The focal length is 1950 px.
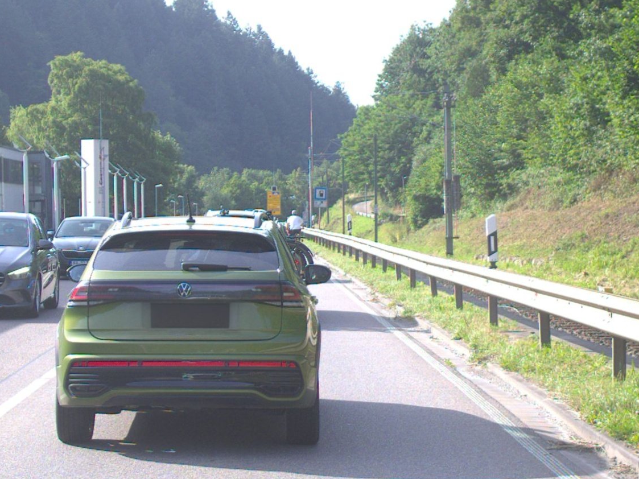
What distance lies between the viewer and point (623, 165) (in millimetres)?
78151

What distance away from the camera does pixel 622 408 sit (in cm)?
1373

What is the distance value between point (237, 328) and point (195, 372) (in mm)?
404

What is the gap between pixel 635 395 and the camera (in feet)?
46.9

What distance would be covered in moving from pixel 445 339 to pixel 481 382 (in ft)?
20.4

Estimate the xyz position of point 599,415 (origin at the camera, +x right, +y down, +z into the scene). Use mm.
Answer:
(2012, 1255, 14070)

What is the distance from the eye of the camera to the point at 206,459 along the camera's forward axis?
12153mm

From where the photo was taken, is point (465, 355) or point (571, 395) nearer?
point (571, 395)

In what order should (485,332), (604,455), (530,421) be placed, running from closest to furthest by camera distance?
1. (604,455)
2. (530,421)
3. (485,332)

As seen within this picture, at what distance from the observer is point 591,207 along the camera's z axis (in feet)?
248

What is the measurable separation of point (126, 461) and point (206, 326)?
107cm

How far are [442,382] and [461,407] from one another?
91.5 inches

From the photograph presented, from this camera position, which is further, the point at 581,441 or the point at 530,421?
the point at 530,421

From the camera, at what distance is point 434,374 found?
61.3 ft

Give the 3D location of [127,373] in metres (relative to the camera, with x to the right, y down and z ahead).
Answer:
(-1.15, 0.80, 11.66)

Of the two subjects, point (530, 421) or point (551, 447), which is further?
point (530, 421)

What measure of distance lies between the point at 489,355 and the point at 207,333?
850cm

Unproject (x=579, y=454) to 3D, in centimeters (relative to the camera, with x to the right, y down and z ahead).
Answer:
(169, 139, 1269)

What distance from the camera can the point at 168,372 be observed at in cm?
1166

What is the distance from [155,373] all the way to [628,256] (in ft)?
152

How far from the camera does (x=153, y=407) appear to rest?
11.7 m

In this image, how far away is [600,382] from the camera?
15.9 m

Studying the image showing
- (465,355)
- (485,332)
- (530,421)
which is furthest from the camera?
(485,332)
